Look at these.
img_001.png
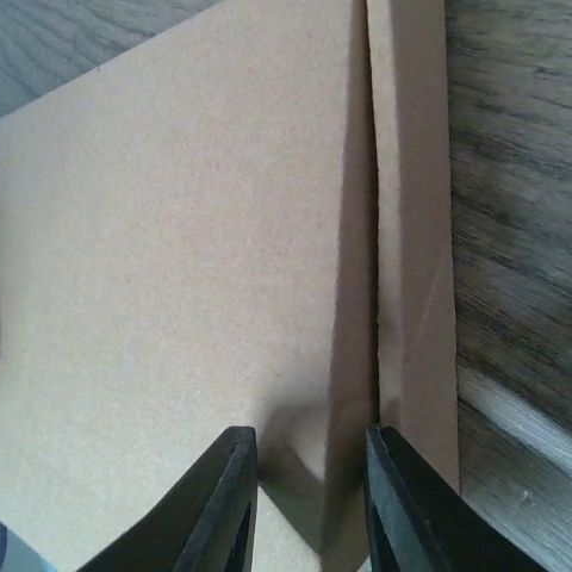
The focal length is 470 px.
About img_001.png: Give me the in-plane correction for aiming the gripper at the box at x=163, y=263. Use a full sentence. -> The gripper is lined up with the box at x=163, y=263 once it moves 1.6 in left and 0.9 in up.
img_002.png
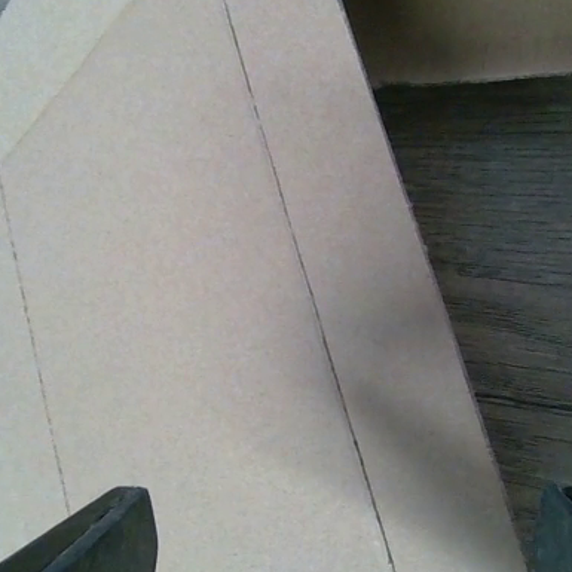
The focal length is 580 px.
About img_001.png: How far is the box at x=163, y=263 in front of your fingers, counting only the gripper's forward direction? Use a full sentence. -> In the gripper's forward direction, the gap from the tips to the box at x=163, y=263 measures 1.7 in.
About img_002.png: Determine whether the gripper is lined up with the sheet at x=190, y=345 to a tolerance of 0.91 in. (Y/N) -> N
